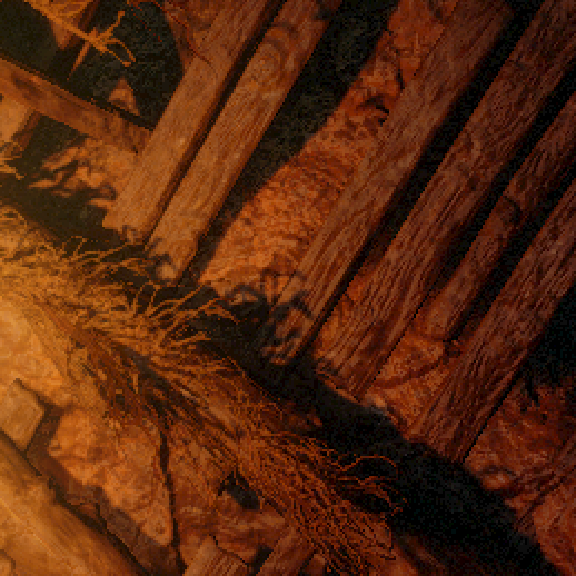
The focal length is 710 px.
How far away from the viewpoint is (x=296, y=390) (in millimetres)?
3537

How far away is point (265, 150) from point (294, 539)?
186 centimetres

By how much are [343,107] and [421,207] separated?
29.9 inches

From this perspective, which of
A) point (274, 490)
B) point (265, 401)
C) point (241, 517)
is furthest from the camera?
point (241, 517)

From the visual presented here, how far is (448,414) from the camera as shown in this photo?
3.24 m

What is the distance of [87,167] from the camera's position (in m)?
3.83

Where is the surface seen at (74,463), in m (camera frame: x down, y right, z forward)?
(0.93, -1.18, 3.94)

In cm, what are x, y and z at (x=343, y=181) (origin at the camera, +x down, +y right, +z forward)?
(-54, 26, 350)

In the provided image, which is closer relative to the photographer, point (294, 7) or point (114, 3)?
point (294, 7)

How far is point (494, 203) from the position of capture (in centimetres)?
344

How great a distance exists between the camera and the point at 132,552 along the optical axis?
3956 millimetres

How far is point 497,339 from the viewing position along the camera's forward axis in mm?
3152

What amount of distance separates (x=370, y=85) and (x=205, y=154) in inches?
35.6

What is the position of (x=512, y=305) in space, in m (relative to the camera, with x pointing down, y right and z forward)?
(0.05, 0.93, 3.12)

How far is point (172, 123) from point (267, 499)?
181 cm

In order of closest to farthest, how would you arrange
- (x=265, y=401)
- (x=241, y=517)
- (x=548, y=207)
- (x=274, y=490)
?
(x=274, y=490), (x=265, y=401), (x=548, y=207), (x=241, y=517)

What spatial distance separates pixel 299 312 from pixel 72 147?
1.61m

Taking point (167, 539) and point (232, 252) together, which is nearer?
point (232, 252)

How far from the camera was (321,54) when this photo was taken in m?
3.62

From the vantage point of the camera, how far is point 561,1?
294cm

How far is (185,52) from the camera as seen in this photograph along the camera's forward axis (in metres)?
3.82

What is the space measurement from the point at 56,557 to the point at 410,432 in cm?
175

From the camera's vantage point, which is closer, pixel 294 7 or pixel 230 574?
pixel 294 7
